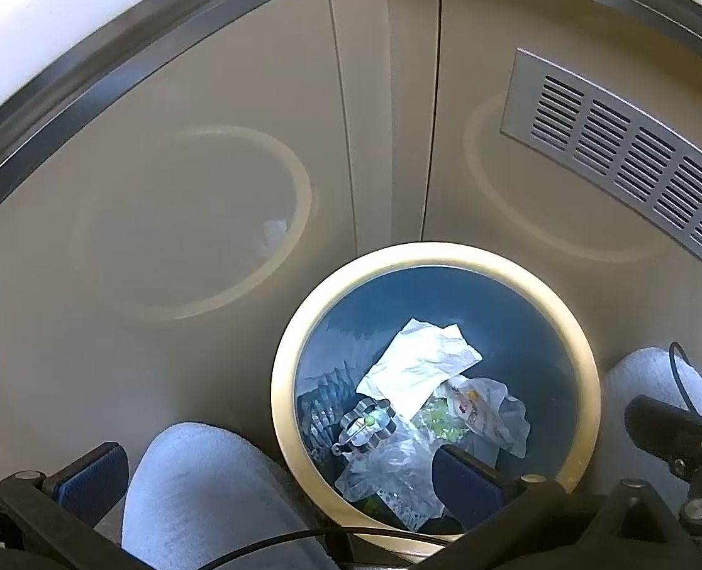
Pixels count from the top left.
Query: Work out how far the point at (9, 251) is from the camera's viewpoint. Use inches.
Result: approximately 7.0 inches
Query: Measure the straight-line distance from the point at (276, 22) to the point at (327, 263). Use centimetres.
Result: approximately 27.1 centimetres
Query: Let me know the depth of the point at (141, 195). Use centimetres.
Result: approximately 23.6 centimetres
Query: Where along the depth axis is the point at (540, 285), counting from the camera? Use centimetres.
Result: approximately 42.8 centimetres
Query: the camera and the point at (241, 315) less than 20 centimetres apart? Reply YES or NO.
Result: NO
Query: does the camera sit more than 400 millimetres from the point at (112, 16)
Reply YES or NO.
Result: NO
